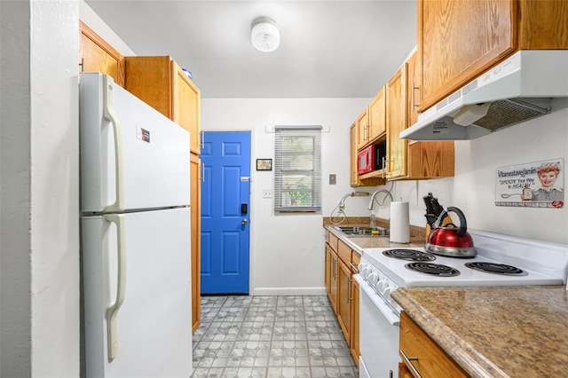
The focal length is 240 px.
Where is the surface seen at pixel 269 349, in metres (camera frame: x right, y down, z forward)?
(-0.12, 1.31, 1.96)

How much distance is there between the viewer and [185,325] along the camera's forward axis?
1.44m

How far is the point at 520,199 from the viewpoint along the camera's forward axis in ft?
3.60

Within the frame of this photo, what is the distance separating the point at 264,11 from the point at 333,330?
8.86 feet

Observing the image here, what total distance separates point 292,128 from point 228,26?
146cm

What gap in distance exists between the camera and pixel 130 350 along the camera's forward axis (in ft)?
2.99

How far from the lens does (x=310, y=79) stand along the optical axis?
8.66ft

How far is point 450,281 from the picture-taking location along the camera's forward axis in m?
0.85

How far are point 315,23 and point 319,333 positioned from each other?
259 centimetres

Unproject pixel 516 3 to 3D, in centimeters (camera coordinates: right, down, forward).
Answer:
(71, -57, 73)

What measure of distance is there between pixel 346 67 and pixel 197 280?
97.5 inches

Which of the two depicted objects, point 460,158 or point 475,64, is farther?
point 460,158

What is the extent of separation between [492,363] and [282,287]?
2.81 meters

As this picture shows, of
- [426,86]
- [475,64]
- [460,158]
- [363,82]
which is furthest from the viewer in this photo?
[363,82]

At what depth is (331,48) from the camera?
2.09 meters

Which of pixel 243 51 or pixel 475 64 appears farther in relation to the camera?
pixel 243 51

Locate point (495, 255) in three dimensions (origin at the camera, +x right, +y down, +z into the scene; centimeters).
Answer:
(103, 32, 116)

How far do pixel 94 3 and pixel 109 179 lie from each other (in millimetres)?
1607

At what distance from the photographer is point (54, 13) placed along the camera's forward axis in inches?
26.8

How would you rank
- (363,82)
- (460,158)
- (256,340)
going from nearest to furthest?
(460,158) → (256,340) → (363,82)

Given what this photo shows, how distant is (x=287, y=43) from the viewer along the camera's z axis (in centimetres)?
203

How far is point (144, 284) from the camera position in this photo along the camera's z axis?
1.00 meters

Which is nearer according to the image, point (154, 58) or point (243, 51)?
point (154, 58)
